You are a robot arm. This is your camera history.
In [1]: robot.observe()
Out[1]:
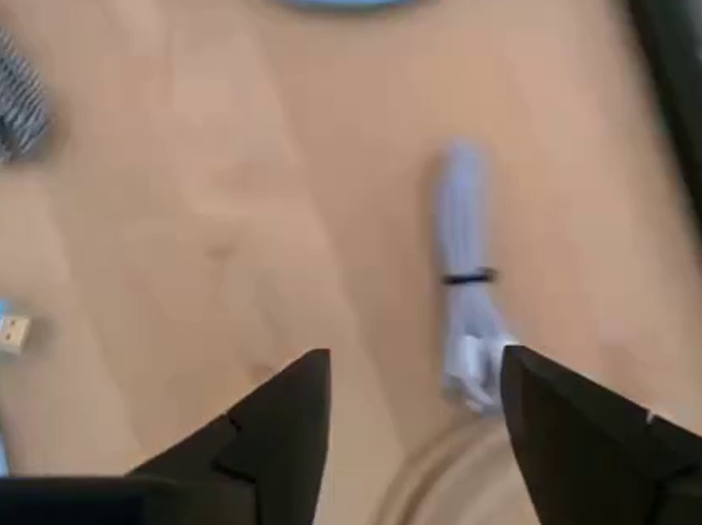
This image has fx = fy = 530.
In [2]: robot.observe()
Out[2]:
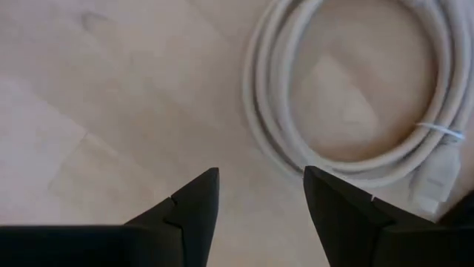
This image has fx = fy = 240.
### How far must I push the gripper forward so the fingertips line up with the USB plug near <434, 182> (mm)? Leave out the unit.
62

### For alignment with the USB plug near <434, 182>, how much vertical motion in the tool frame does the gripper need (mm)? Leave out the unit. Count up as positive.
-42

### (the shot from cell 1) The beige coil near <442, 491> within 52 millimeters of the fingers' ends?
no

